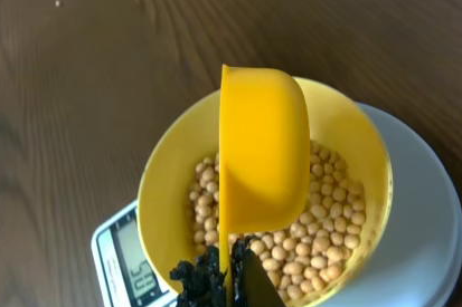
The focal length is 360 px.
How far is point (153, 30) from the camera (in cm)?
39.1
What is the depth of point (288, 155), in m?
0.11
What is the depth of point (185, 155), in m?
0.21
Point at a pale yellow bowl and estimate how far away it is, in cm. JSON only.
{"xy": [343, 131], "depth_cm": 18.2}
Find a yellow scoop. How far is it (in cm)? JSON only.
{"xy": [263, 170], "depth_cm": 11.2}
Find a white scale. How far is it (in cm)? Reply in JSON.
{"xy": [388, 305], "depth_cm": 16.3}
